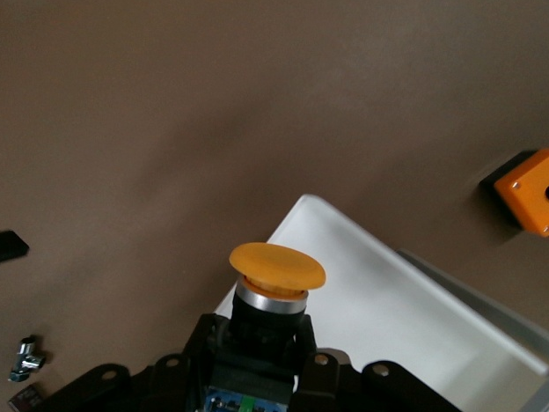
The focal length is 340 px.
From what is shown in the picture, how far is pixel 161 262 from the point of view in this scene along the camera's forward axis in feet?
1.567

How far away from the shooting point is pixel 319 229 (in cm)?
24.3

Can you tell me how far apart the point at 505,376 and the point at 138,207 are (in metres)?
0.435

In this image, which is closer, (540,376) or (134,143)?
(540,376)

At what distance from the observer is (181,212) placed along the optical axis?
0.467 meters

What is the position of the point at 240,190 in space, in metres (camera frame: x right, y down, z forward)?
(-0.046, -0.021, 0.460)

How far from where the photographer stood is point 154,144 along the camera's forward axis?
0.457m

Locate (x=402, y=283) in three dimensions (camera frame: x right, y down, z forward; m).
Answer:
(0.094, 0.057, 0.247)

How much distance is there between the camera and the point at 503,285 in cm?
46.4

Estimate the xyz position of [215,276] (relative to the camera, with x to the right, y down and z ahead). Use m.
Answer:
(-0.082, 0.099, 0.478)

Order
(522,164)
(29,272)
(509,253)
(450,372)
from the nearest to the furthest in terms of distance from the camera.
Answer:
1. (450,372)
2. (522,164)
3. (509,253)
4. (29,272)

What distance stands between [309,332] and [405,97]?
1.272ft

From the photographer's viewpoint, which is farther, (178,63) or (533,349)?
(178,63)

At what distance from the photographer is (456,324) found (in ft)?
0.821

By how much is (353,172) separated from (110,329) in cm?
41.3

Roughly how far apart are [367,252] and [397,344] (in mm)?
76

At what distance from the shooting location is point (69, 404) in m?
0.095

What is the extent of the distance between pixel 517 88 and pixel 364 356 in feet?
1.318

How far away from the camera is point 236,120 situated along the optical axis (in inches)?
17.66

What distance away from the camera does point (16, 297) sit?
49.4 centimetres

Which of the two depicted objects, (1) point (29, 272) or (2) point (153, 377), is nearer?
(2) point (153, 377)

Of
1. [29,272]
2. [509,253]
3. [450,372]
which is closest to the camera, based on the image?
[450,372]

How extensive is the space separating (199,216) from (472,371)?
350mm
